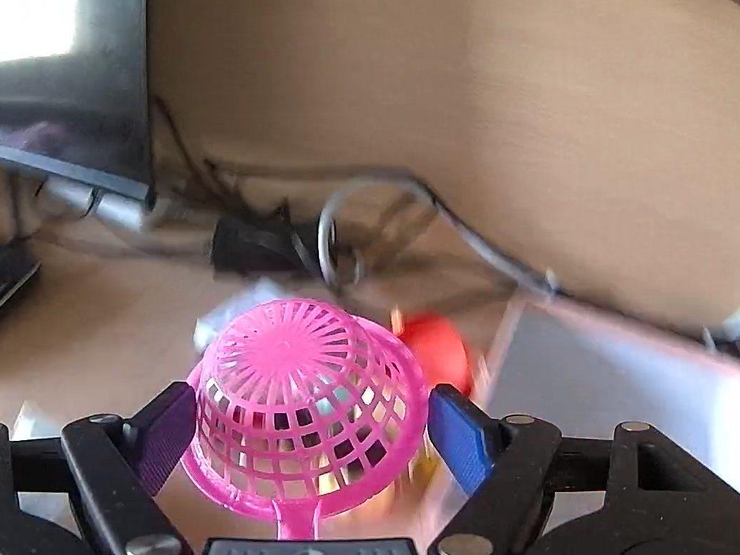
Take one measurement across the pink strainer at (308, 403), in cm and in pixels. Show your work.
Actual size ≈ 5.6 cm
Opposite edges: (245, 515), (356, 318)
Size in the image = √((356 − 245)² + (515 − 318)²) = 226 px
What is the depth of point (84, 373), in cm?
36.8
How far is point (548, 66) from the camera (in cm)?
32.5
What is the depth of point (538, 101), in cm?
34.3
